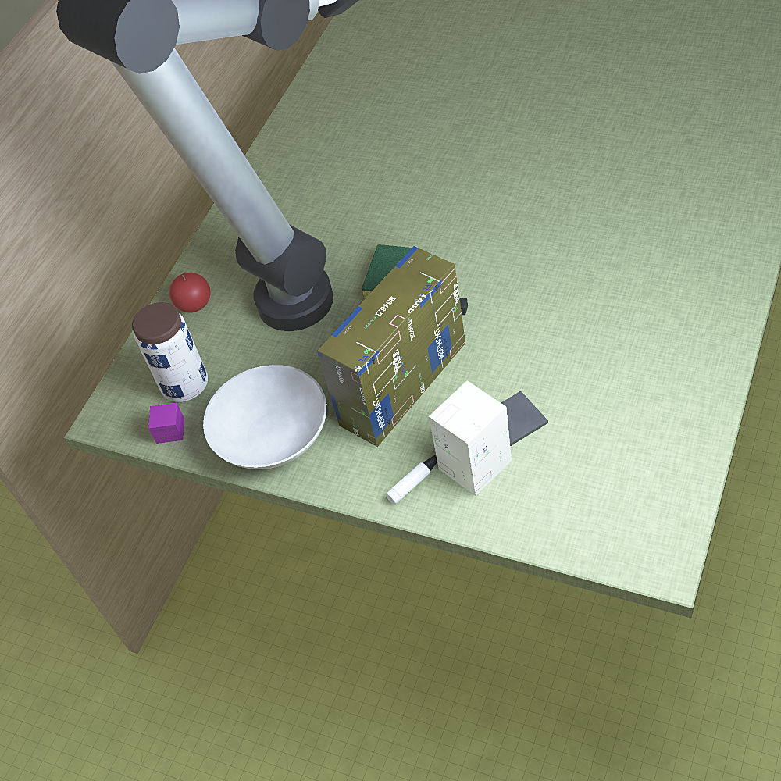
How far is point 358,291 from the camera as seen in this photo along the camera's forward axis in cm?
175.2

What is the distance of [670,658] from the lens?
220.8 cm

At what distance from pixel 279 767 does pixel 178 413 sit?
2.909 feet

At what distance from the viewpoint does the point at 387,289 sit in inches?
59.81

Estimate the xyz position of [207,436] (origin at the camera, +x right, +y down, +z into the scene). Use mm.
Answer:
(-247, 63, 1565)

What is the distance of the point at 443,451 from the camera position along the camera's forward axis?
1486 millimetres

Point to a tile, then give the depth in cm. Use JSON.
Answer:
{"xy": [522, 417], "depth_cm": 156.4}

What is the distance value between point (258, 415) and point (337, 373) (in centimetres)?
19.5

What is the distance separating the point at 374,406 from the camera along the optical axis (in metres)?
1.517

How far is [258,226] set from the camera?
5.101 feet

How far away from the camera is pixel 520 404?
157.7 centimetres

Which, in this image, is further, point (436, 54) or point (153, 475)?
point (153, 475)

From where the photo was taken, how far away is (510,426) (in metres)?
1.558

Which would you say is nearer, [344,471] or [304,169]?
[344,471]

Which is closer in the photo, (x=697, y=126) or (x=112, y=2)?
(x=112, y=2)

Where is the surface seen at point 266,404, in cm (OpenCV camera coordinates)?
(-17.5, 2.0, 163.7)

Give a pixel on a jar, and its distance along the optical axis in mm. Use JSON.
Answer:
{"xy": [169, 351], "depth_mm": 1577}

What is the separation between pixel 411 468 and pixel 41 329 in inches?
26.95

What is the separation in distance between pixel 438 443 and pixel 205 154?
0.461m
